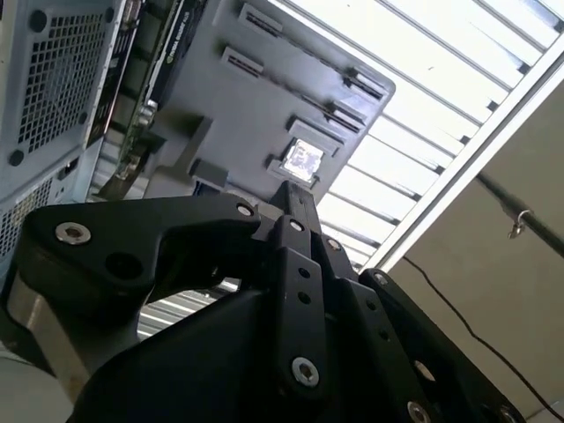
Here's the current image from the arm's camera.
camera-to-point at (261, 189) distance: 38.6 cm
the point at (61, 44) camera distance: 20.1 cm
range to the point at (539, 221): 48.5 cm
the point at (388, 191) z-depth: 40.1 cm
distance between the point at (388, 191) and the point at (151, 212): 35.0 cm
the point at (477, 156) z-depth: 37.7 cm
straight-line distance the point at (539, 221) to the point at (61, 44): 57.9 cm
